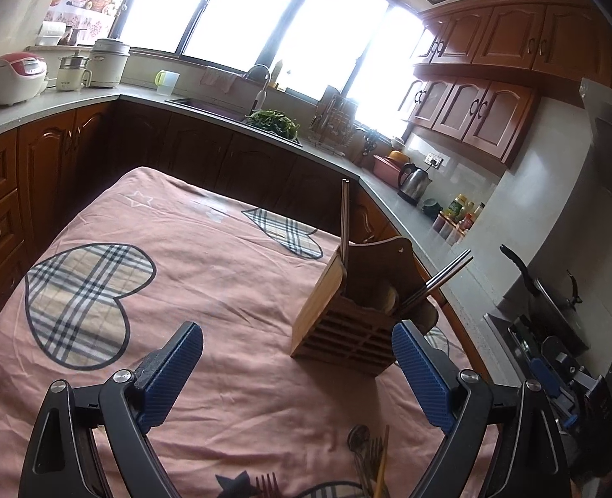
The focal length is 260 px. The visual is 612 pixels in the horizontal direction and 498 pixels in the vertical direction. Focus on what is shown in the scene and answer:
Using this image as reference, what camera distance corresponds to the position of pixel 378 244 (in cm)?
30.7

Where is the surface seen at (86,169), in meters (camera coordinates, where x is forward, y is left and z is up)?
(0.939, 1.131, 0.419)

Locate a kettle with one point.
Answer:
[415, 182]

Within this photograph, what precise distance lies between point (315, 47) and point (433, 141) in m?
1.150

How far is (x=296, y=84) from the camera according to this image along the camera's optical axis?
5.549 ft

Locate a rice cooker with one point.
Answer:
(14,79)

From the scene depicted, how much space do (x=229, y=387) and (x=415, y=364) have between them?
0.723 ft

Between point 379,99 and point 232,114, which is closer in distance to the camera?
point 232,114

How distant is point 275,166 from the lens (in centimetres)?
131.2

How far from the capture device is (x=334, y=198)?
4.750ft

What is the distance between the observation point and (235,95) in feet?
4.913

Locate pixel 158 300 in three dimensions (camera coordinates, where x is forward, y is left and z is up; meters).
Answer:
(0.280, 0.182, -0.064)

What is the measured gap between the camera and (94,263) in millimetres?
260

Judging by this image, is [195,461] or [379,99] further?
[379,99]

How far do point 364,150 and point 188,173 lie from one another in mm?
1149

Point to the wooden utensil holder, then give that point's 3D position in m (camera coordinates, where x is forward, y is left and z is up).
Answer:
[350, 316], at (0.280, -0.049, -0.075)

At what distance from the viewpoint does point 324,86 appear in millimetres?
1730

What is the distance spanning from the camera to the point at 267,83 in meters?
1.424

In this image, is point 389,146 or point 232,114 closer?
point 232,114

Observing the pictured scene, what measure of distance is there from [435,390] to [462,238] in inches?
46.81

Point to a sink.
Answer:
(206, 106)

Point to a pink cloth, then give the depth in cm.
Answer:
(232, 270), 39.4 cm
